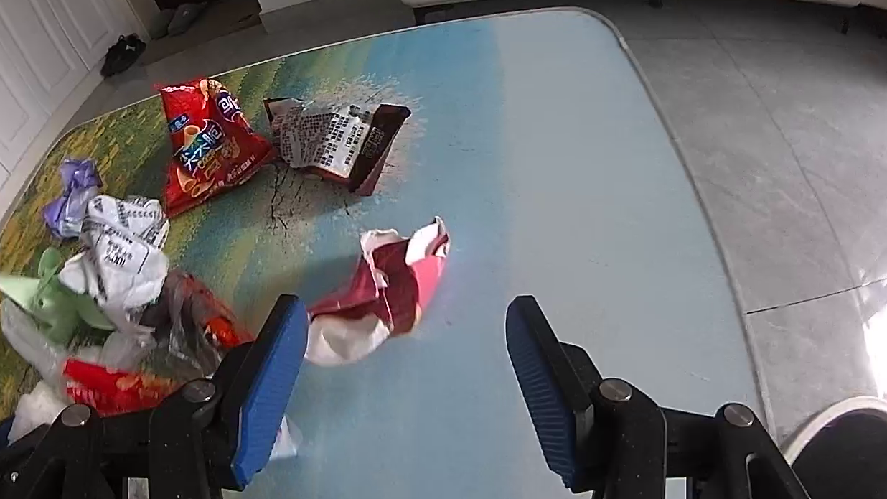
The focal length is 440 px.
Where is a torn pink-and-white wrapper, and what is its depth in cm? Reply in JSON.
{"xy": [396, 278], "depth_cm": 15.3}
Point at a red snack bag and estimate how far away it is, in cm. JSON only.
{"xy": [217, 148], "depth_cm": 25.5}
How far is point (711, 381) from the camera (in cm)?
12.3
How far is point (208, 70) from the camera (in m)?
1.532
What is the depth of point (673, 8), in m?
1.111
